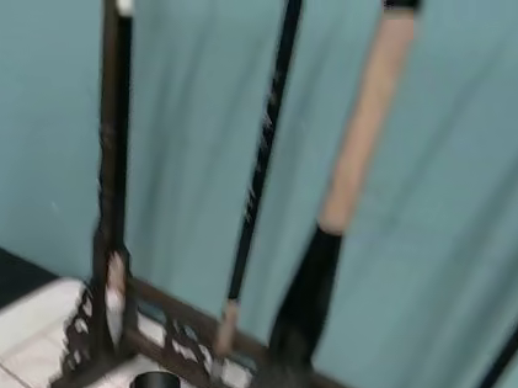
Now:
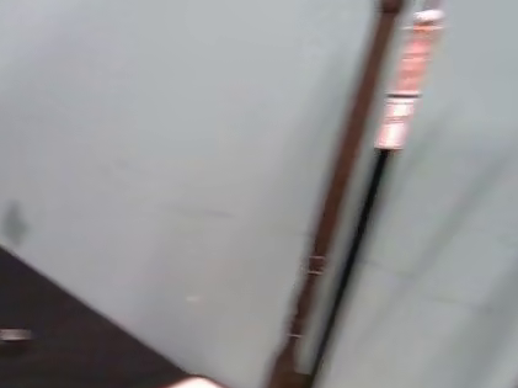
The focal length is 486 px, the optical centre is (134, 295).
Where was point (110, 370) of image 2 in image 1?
out of view
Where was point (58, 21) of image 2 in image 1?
out of view
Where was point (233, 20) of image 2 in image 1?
out of view
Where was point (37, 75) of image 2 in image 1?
out of view
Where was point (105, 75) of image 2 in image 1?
out of view
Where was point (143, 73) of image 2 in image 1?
out of view
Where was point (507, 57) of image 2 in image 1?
out of view
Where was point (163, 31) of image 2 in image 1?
out of view
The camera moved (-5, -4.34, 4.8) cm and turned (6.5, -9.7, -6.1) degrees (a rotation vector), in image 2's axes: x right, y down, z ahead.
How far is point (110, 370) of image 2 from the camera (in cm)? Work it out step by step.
In image 1: out of view, so can't triangulate
Estimated depth ≈ 49.7 cm
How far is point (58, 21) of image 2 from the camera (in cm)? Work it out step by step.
In image 1: out of view, so can't triangulate
Estimated depth ≈ 59.1 cm
